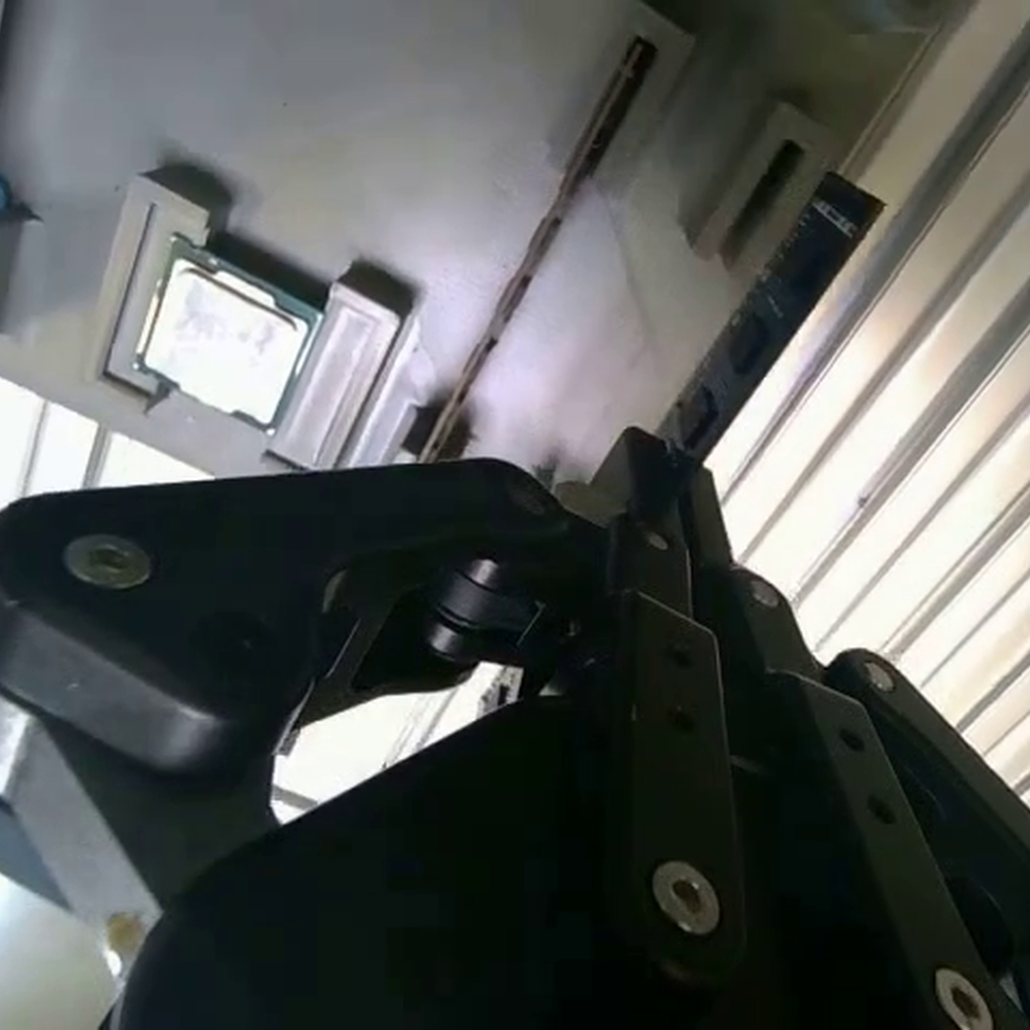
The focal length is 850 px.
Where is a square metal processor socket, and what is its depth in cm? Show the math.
Location: (228, 337)
Edge pixels: (156, 303), (299, 371)
Span in pixels = √((299 - 156)² + (371 - 303)²) = 158 px
Physical span ≈ 3.6 cm
Depth = focal length · physical span / span in pixels = 850 · 3.6 / 158 = 19.4 cm
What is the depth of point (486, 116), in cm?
19.0
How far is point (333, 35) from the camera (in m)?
0.18
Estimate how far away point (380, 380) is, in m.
0.22
